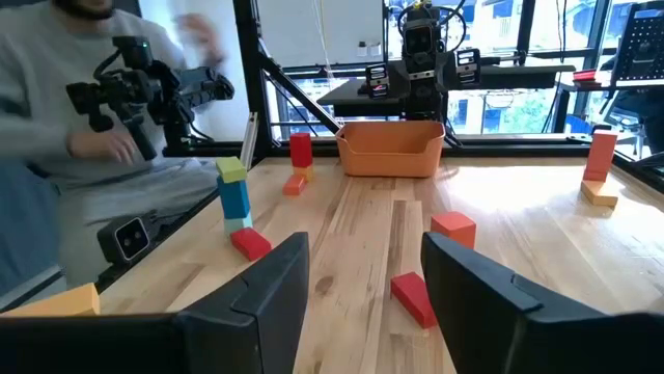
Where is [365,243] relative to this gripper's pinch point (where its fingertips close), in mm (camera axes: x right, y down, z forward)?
(24, 54, 333)

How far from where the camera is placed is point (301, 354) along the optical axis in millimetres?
289

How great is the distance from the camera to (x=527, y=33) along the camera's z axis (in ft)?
4.46

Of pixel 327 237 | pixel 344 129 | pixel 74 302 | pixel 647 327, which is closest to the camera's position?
pixel 647 327

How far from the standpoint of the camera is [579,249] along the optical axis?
402 mm

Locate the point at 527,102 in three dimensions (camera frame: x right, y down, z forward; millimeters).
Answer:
(1819, -824, 3240)

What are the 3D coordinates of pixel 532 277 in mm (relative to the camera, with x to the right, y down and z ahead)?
(208, 97, 360)

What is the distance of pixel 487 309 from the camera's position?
68mm

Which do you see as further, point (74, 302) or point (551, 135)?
point (551, 135)

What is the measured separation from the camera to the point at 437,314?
0.306ft

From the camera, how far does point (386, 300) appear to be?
0.34m

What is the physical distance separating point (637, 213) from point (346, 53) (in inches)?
117.52

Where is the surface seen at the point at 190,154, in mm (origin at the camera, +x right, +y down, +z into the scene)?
(-381, -86, 863)

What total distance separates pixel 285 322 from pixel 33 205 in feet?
7.49

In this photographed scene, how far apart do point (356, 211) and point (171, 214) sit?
29.8 centimetres

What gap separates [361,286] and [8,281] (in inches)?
82.04

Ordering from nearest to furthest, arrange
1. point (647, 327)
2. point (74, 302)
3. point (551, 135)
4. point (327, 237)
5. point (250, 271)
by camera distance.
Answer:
point (647, 327) → point (250, 271) → point (74, 302) → point (327, 237) → point (551, 135)

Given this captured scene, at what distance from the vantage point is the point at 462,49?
538mm

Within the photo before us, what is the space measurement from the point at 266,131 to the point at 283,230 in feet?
1.23

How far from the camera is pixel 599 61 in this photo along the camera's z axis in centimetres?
311.7

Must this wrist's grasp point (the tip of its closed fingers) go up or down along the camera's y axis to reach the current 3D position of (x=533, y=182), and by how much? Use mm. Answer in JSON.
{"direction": "up", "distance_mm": 28}

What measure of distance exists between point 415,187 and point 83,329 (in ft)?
1.92

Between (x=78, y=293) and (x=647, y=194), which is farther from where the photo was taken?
(x=647, y=194)

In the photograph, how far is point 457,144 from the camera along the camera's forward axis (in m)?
0.74

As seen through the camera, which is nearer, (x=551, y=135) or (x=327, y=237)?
(x=327, y=237)

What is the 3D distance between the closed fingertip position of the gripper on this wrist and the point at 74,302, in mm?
205

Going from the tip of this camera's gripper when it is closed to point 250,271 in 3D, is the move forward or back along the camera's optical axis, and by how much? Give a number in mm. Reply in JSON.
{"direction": "back", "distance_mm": 32}
